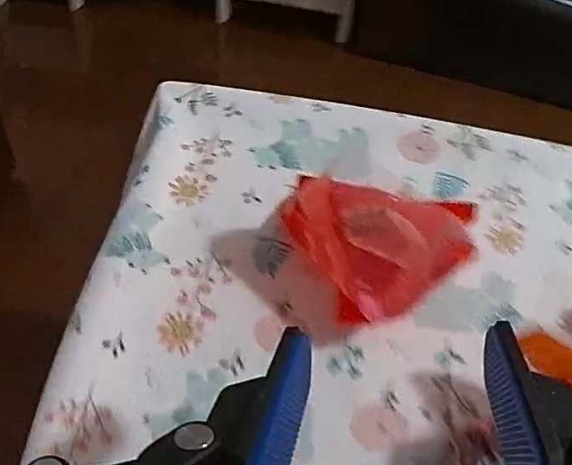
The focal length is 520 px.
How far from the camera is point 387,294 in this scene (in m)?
0.22

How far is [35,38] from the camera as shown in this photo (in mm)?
1332

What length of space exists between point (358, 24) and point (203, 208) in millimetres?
1121

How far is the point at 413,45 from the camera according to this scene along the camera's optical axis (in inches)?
47.23

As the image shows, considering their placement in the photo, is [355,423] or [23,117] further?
[23,117]

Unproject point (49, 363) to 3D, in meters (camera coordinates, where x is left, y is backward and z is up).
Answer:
(0.365, -0.710, -0.196)

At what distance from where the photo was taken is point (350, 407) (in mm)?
202

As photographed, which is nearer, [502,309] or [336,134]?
[502,309]

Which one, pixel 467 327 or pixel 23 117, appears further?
pixel 23 117

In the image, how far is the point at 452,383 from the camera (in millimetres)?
209

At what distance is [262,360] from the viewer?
0.703 ft

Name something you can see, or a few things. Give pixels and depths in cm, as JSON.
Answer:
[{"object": "bench", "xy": [191, 188], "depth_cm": 27.2}]

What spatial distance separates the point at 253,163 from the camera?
28.8 centimetres

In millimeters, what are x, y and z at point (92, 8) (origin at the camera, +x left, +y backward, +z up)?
(641, -1449, 677)

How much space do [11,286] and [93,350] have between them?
27.85 inches

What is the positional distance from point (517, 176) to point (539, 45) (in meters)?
0.99

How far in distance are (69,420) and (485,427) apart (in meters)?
0.17

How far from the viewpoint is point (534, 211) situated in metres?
0.28
